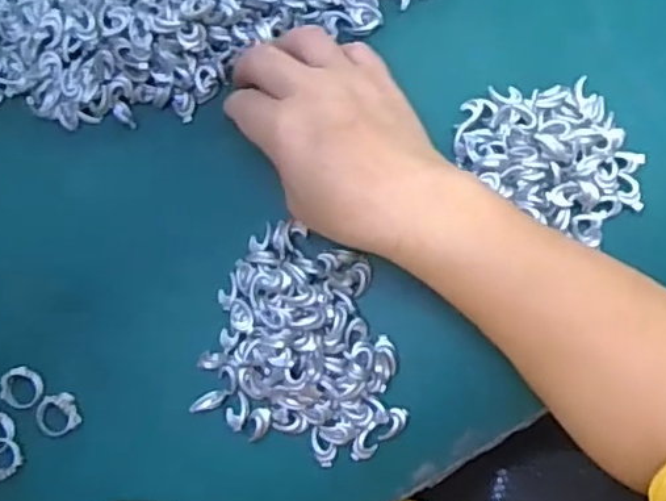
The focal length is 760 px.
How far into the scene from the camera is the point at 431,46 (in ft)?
1.364

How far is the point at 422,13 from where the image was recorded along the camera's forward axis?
41.9 centimetres

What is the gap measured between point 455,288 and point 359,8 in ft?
0.566

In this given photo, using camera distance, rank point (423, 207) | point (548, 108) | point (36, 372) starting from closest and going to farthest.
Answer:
point (423, 207)
point (548, 108)
point (36, 372)

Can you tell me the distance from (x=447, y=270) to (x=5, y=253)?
0.265 m

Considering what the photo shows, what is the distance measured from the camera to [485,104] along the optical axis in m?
0.406

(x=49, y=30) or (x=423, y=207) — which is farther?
(x=49, y=30)

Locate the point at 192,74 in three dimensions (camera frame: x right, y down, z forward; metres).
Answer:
(-0.076, -0.096, 0.416)

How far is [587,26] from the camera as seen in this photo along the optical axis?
16.16 inches

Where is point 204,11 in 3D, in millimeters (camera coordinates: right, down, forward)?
(-68, -126, 402)

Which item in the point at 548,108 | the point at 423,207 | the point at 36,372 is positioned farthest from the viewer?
the point at 36,372

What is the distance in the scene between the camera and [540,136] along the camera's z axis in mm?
383

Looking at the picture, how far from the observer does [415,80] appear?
16.23 inches

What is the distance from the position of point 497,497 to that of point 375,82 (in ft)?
0.776

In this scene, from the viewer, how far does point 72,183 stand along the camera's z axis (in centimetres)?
44.5

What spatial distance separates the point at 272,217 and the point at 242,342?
0.069 m

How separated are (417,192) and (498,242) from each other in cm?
4.3

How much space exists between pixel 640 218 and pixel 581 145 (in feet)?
0.165

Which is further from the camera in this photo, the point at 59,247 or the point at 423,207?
the point at 59,247

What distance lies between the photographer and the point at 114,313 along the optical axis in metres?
0.440

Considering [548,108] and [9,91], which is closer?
[548,108]

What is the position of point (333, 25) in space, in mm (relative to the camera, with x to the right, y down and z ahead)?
(0, -126, 424)

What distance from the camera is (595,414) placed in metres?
0.329
